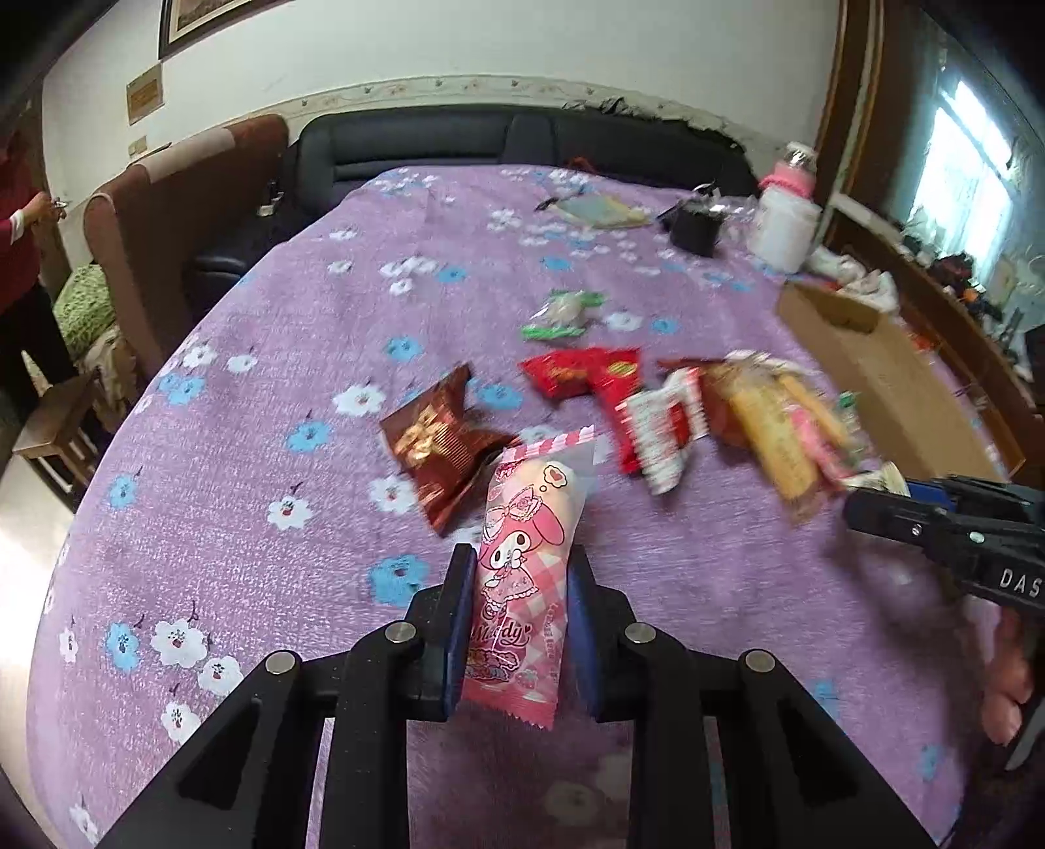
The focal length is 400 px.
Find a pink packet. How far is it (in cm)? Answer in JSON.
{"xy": [539, 488], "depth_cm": 12.0}
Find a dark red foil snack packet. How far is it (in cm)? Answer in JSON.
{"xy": [430, 437], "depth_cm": 15.9}
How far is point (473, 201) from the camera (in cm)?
43.2
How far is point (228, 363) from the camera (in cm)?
20.4
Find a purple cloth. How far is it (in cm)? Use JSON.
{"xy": [248, 517], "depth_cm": 14.8}
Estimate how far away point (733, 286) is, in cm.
33.6
